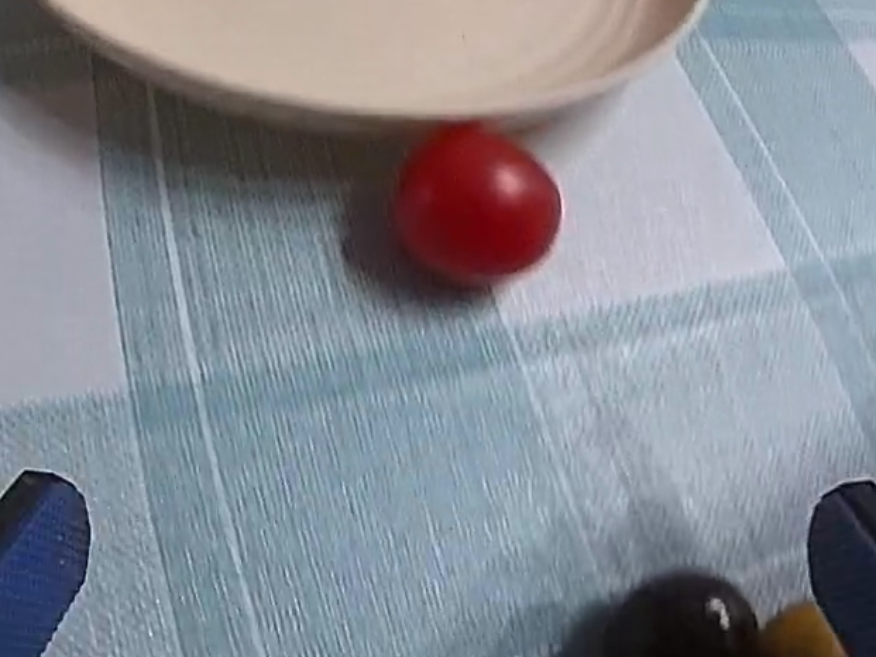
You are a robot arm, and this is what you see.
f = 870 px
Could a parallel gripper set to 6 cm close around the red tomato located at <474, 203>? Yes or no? Yes.
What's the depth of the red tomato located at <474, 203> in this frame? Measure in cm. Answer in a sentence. The image puts the red tomato located at <474, 203> at a depth of 17.2 cm.
